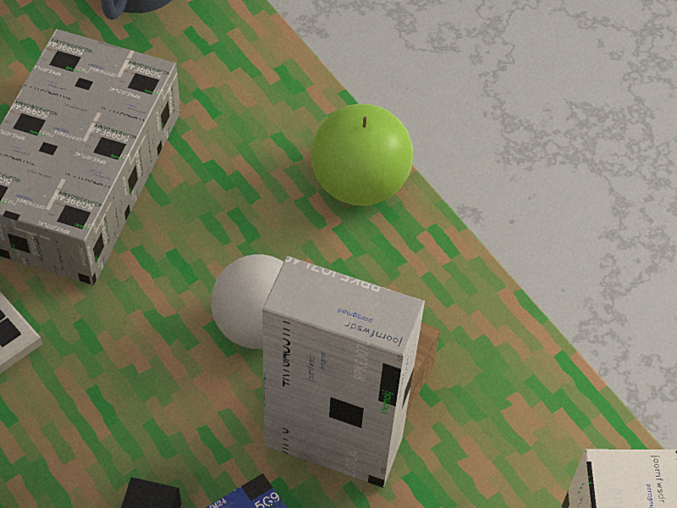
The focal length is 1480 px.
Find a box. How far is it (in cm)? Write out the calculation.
Pixel: (80, 151)
Opposite edges: (18, 261), (125, 49)
Span in pixels = sqrt((125 - 18)^2 + (261 - 49)^2) = 237 px
True span ≈ 18.1 cm
Distance from the camera = focal length * true span / span in pixels = 1480 * 18.1 / 237 = 113.0 cm
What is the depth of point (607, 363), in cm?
194.6
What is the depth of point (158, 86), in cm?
110.4
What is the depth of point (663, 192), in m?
2.097
